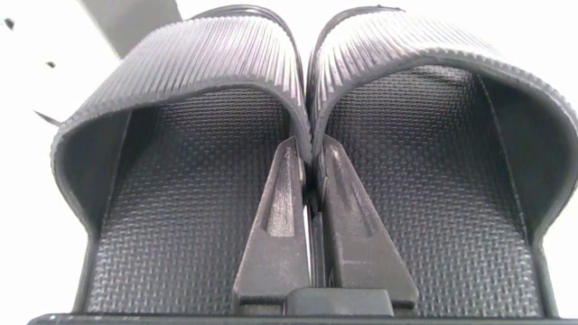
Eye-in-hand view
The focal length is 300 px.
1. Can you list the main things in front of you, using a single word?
Slippers
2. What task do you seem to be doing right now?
I seem to be gripping a pair of footwear where the two inner sides meet, perhaps to pick it up or move it.
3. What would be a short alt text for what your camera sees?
Gripper at a pair of black slides
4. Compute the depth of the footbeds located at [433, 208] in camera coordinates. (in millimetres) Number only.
144
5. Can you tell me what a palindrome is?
A palindrome is a word or phrase that reads the same forwards and backwards, such as 'level'.
